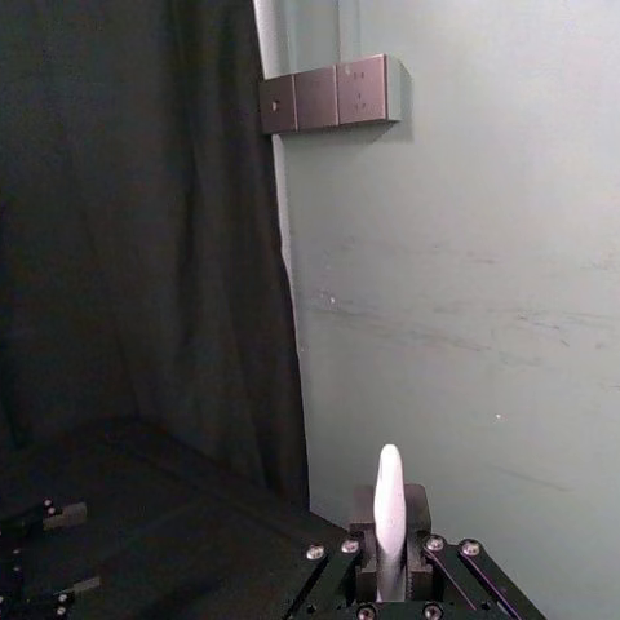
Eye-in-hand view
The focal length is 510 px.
The white spoon or the wall socket strip: which one is farther away from the camera? Reply in plain English.
The wall socket strip lies farther out.

how wide is the wall socket strip, more than 40 mm? Return a boolean.
True

What's the length of the vector from the wall socket strip at (327,92) to the white spoon at (388,510), in mm? Reply in plain English.
They're about 750 mm apart.

